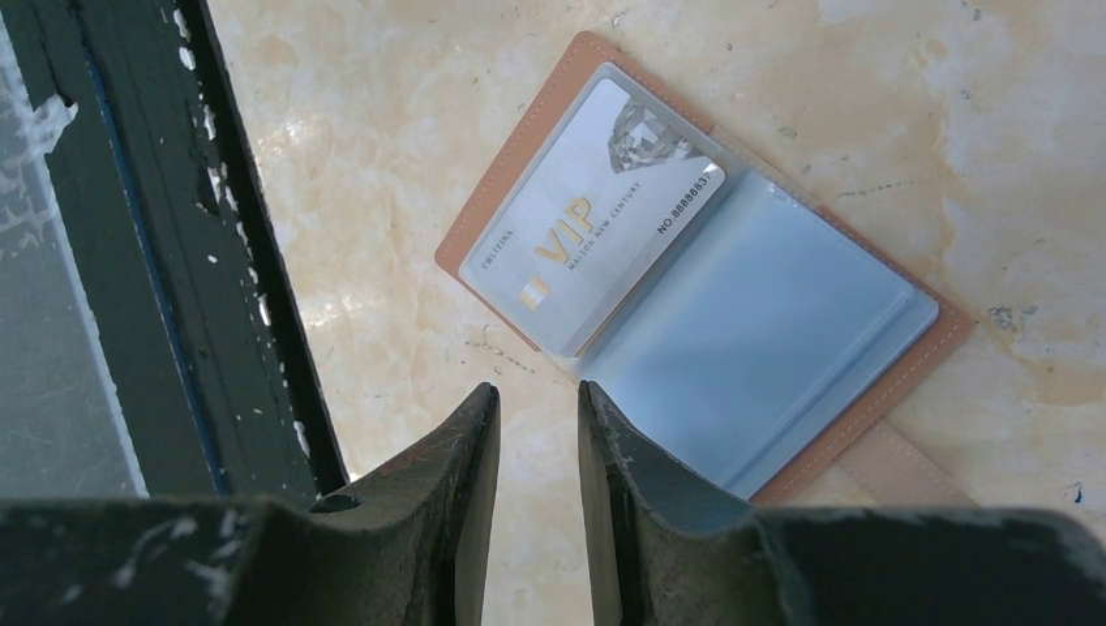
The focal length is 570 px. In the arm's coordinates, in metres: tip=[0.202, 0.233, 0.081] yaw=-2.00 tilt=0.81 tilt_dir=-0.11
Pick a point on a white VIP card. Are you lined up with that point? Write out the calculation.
White VIP card: pixel (620, 181)
Spot straight below the gripper: (594, 355)
Gap right in the image ≈ 0.010 m
Gap up in the image ≈ 0.062 m
Image right, in the arm's axes = (cos(yaw), sin(yaw)) = (cos(-2.00), sin(-2.00)) = (-0.416, -0.909)
Image up, in the arm's axes = (-sin(yaw), cos(yaw)) = (0.909, -0.416)
Move = gap right × image right + gap up × image up = 0.010 × (-0.416, -0.909) + 0.062 × (0.909, -0.416) = (0.052, -0.035) m
Target = tip + move = (0.202, 0.233) + (0.052, -0.035) = (0.254, 0.198) m
Length of the move = √(0.052² + (-0.035)²) = 0.063 m
Lined up (within 0.02 m)? 0.063 ≥ 0.02, so no
